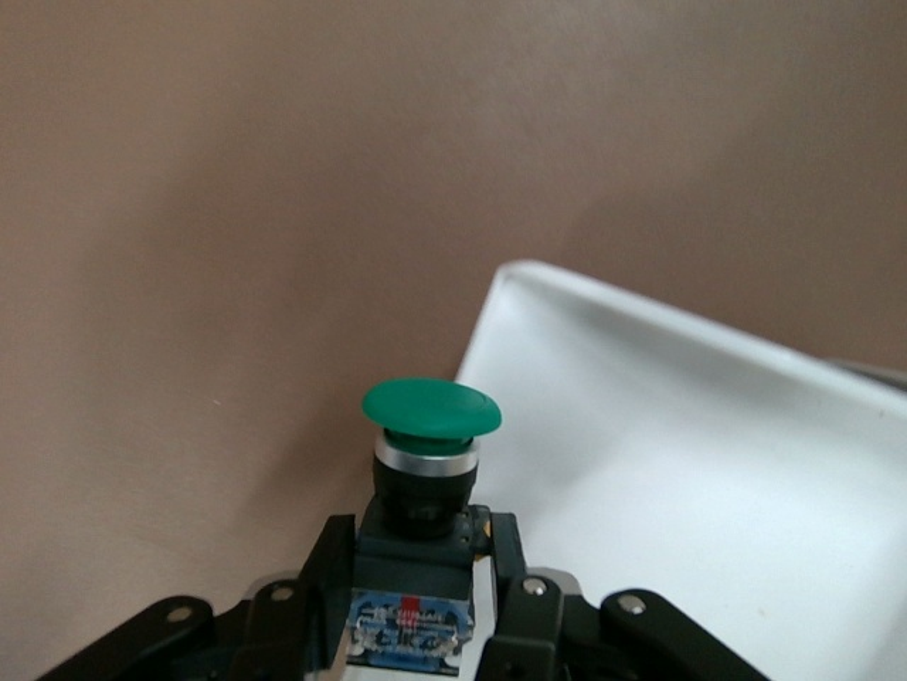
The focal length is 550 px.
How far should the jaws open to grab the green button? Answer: 37 mm
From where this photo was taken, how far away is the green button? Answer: 146 mm
